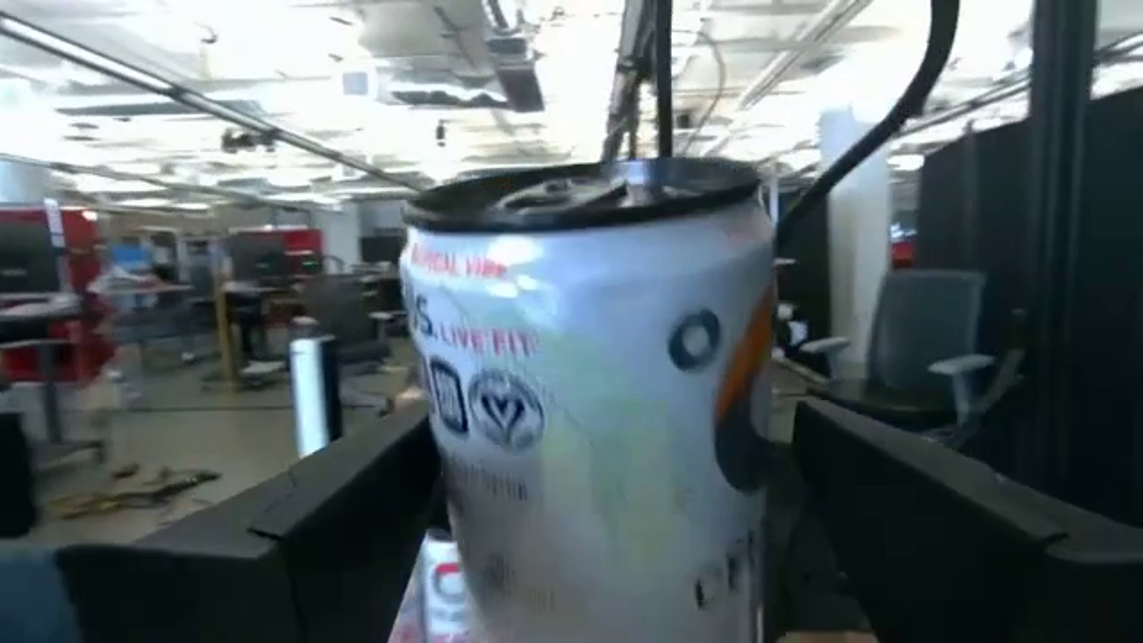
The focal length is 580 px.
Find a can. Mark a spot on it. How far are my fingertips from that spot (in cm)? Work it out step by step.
Where the fingertips would meet: pixel (629, 427), depth ≈ 11.0 cm
Can: pixel (590, 268), depth ≈ 6.8 cm
Forward = object depth - fingertip depth = 6.8 - 11.0 = -4.2 cm
Right of the fingertips ≈ -0.8 cm
Down from the fingertips ≈ -2.6 cm
Distance = √(forward² + right² + down²) = √((-4.2)² + (-0.8)² + (-2.6)²) = 5.0 cm
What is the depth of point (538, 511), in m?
0.079
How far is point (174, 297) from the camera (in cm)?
457.1
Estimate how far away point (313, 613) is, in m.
0.064
